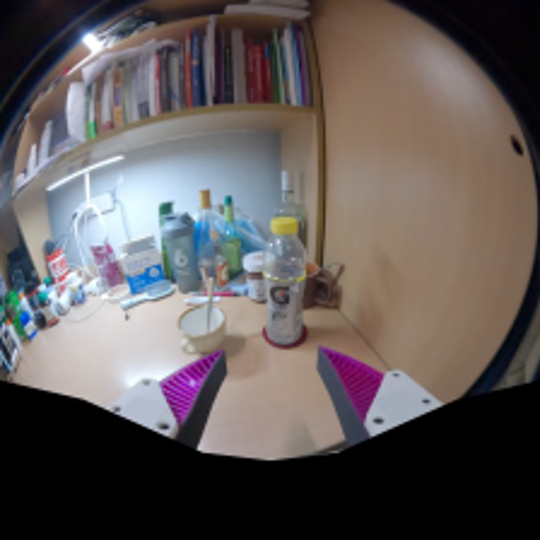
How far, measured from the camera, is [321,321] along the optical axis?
46.7cm

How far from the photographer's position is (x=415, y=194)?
0.23 m

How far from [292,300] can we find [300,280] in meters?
0.04

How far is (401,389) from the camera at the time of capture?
73mm

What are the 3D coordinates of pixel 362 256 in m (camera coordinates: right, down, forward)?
(0.178, -0.024, 0.384)

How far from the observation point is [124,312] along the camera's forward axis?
0.48 m

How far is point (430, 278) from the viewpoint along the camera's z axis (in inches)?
9.17

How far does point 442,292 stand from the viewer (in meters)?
0.21

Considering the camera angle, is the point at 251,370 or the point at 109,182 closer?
the point at 251,370

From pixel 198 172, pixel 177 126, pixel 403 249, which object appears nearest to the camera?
pixel 403 249

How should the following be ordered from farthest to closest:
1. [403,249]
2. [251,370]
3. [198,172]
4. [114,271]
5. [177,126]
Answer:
[198,172]
[114,271]
[177,126]
[251,370]
[403,249]

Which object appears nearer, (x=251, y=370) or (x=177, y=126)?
(x=251, y=370)

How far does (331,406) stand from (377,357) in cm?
14.9

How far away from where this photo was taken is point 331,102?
339 mm

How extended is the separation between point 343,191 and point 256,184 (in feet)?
1.56

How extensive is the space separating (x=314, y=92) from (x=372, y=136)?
212 mm

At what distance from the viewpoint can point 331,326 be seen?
44.9cm

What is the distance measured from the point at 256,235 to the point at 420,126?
516 millimetres

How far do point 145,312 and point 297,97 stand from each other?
26.22 inches

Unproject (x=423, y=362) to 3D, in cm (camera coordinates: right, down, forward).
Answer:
(24.3, 15.1, 24.3)

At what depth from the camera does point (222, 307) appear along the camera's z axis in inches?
20.60

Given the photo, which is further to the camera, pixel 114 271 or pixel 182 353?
pixel 114 271

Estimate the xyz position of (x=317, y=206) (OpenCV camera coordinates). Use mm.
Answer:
(109, -150, 481)
